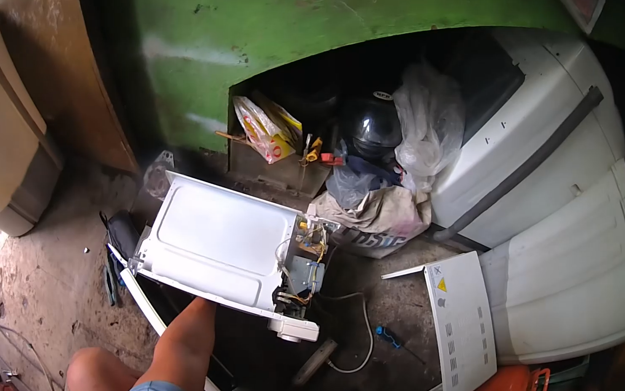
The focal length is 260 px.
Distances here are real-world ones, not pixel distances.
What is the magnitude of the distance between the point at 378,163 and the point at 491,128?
37.2 cm

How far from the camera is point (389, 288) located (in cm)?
86.3

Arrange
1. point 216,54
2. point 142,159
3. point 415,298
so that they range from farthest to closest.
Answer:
point 415,298, point 142,159, point 216,54

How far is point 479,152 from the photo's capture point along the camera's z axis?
588mm

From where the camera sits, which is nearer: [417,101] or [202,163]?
[417,101]

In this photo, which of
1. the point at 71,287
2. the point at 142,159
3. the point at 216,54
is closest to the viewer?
the point at 216,54

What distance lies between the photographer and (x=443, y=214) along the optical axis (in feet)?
2.652

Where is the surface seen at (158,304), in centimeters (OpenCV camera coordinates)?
(-42.5, 30.6, 58.7)

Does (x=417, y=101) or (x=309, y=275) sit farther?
(x=417, y=101)

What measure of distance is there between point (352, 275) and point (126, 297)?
74.3 cm

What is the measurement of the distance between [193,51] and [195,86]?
11.0cm

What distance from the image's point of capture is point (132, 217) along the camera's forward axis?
2.305 ft

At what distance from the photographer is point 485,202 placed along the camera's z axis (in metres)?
0.630

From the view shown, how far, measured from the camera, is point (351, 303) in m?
0.784

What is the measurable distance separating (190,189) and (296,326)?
0.396 metres

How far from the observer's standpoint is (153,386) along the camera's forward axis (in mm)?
204

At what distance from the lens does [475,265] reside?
2.351 feet

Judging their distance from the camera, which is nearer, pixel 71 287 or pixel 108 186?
pixel 71 287

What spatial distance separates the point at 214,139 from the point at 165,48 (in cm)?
32.1

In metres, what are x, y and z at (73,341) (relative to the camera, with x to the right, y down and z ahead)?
(-0.715, 0.443, 0.435)

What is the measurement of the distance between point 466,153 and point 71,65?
42.80 inches

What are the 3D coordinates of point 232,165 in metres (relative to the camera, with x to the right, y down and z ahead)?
(-0.261, -0.101, 0.823)

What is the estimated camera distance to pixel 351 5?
34.7 cm
